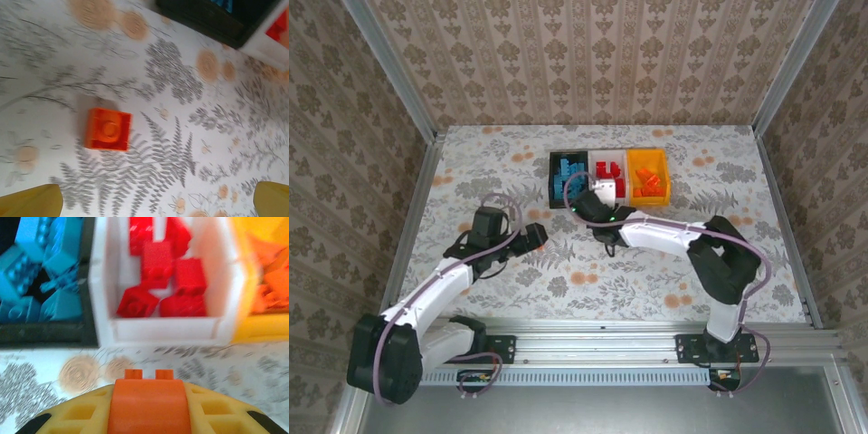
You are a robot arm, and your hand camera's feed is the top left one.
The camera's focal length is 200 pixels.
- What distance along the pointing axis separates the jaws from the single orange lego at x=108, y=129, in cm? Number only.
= 6.6
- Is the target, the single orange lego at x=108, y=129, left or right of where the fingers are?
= left
